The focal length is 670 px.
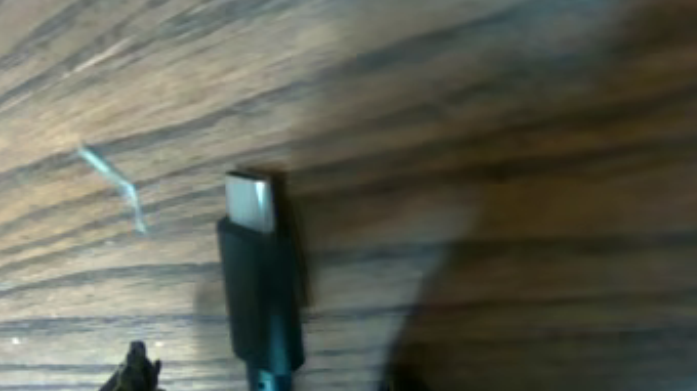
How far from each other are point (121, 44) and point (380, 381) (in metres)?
0.06

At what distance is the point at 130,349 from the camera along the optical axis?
0.12 m

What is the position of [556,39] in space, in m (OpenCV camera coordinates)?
(0.021, -0.016, 0.068)

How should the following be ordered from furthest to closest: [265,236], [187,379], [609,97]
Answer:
[187,379], [265,236], [609,97]

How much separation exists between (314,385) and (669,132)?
6.3 cm

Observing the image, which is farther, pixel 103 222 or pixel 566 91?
pixel 103 222

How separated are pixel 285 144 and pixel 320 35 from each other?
0.02m

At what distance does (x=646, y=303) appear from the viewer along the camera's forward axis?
7.8 centimetres

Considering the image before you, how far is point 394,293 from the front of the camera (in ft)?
0.30

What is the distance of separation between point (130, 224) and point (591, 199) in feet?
0.22

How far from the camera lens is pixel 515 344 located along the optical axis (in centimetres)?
8.7

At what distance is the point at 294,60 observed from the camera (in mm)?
79

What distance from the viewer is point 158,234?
10.3cm

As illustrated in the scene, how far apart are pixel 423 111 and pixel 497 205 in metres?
0.01

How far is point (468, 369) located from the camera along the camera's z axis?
92mm

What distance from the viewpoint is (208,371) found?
114 mm

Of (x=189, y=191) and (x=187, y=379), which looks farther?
(x=187, y=379)

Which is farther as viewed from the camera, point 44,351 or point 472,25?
point 44,351

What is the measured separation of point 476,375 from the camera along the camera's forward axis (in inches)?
3.63

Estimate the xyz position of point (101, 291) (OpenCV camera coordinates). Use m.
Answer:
(-0.044, 0.017, 0.115)

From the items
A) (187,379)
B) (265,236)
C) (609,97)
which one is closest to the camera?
(609,97)

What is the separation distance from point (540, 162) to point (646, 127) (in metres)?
0.01

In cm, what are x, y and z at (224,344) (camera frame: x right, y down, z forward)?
(-2.0, 2.4, 10.9)
